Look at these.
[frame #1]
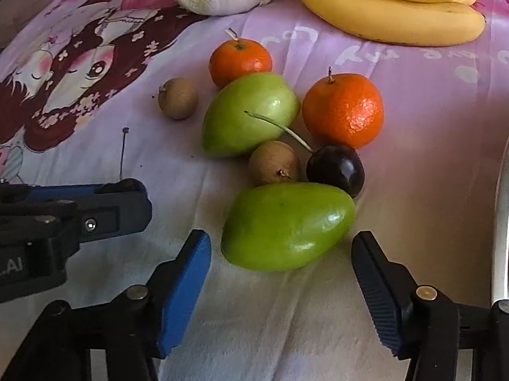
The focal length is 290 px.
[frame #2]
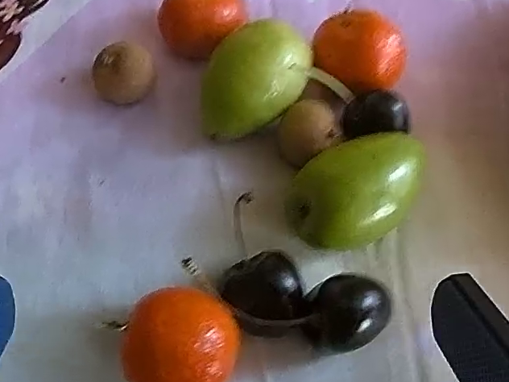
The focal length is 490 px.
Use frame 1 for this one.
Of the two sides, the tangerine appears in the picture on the right.
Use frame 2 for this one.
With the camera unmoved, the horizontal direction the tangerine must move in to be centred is left.
